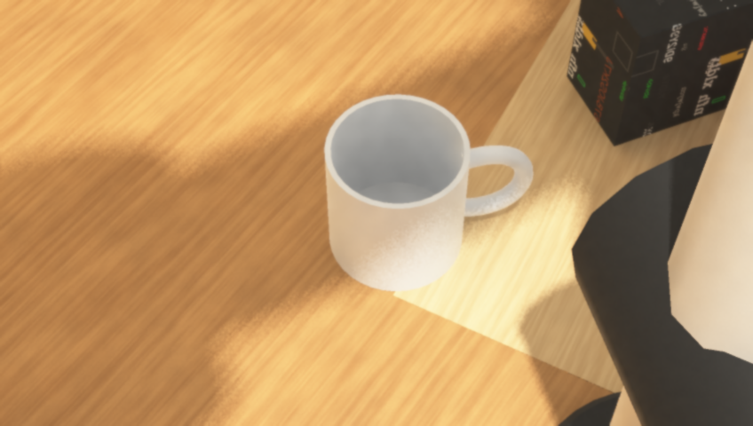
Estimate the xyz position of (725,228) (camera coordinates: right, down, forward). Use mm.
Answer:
(100, 4, 351)

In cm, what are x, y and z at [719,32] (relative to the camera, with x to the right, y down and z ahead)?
(18.8, -9.9, 67.1)

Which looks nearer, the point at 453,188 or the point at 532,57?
the point at 453,188

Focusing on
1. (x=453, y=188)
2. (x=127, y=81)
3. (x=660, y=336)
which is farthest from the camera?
(x=127, y=81)

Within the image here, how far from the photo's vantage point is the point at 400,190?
0.698 m

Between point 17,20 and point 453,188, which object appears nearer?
point 453,188

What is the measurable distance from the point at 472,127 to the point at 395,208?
5.79 inches

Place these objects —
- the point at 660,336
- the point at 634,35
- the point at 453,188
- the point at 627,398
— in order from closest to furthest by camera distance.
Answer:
the point at 660,336 → the point at 627,398 → the point at 453,188 → the point at 634,35

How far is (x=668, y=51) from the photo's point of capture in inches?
26.22

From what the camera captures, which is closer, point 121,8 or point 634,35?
point 634,35

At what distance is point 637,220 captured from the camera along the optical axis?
16.44 inches

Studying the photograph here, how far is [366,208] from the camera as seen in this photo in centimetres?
60.7

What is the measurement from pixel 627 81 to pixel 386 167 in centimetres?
14.2

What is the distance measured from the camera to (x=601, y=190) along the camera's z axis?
703mm

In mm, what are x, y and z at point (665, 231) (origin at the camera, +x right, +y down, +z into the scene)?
(97, 6, 408)

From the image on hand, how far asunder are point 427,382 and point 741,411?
10.75 inches

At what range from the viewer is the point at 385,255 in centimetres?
63.5

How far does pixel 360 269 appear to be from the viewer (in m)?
0.655

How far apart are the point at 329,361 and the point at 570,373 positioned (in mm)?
125

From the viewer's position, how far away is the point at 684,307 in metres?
0.390

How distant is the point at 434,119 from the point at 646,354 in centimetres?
26.5

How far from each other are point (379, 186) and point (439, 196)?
3.89 inches

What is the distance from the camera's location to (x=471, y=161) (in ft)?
2.076
